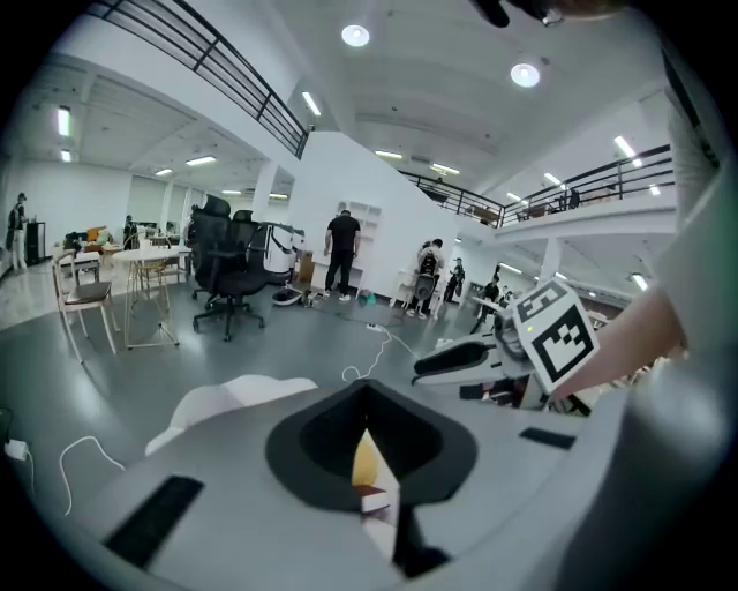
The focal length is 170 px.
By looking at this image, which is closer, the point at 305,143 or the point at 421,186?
the point at 305,143

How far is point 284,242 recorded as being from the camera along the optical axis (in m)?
2.729

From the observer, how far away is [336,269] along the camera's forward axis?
115.96 inches

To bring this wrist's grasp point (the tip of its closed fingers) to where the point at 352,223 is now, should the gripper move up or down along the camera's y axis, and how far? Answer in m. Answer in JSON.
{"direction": "up", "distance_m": 1.269}

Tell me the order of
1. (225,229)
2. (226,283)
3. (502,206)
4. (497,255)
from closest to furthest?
(226,283)
(225,229)
(502,206)
(497,255)

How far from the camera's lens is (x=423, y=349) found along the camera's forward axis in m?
2.001

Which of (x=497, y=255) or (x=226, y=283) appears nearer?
(x=226, y=283)

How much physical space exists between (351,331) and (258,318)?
0.993m

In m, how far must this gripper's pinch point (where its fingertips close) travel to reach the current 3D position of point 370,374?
1.366

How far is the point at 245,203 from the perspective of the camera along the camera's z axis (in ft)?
18.637

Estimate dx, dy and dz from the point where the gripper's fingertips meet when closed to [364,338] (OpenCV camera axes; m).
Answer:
(-0.039, 0.431, 1.784)

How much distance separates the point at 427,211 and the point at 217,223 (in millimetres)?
3528

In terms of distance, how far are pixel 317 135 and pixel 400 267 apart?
12.479 feet

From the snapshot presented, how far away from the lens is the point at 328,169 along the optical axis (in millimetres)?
3345

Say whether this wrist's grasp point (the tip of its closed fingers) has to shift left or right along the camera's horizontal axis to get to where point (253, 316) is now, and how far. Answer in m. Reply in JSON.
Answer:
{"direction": "left", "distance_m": 1.104}

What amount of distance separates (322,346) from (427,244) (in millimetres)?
2780

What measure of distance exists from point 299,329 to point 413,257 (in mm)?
2699

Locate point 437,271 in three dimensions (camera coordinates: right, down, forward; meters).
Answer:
(1.207, -0.405, 2.870)

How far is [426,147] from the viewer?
5.361m

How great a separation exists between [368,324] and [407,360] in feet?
2.467

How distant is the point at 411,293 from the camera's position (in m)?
3.439

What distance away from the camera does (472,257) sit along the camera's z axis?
18.808ft

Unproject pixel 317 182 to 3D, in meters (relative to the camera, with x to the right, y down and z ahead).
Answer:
(-1.120, -2.518, 3.425)

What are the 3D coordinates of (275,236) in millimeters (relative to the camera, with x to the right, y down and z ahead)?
(-1538, -984, 2611)

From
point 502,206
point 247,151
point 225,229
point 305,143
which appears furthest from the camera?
point 502,206

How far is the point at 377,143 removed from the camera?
5.936 m

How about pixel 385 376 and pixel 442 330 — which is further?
pixel 442 330
